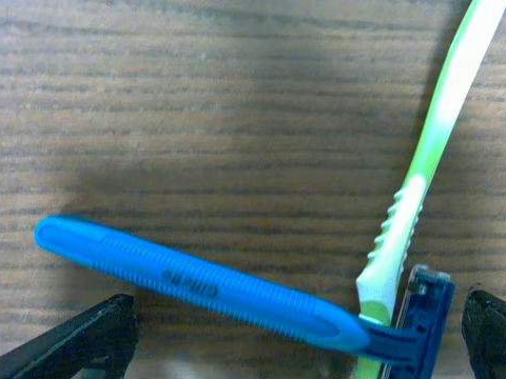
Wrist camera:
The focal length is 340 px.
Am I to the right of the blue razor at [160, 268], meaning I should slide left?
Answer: Yes
